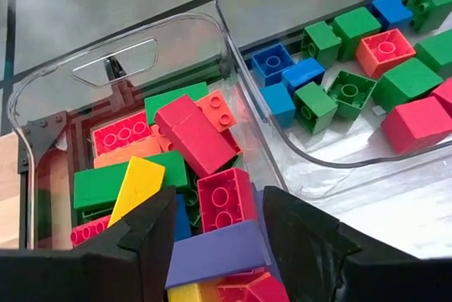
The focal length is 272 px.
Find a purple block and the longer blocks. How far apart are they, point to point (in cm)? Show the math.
Purple block: at (215, 251), depth ≈ 15.0 cm
Longer blocks: at (193, 133), depth ≈ 20.2 cm
Difference across the image ≈ 6.9 cm
Depth difference = 20.2 − 15.0 = 5.2 cm
Straight-line distance = √(difference across the image² + depth difference²) = √(6.9² + 5.2²) = 8.6 cm
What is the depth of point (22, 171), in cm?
29.0
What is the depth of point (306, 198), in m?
0.232
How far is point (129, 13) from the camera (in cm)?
179.3
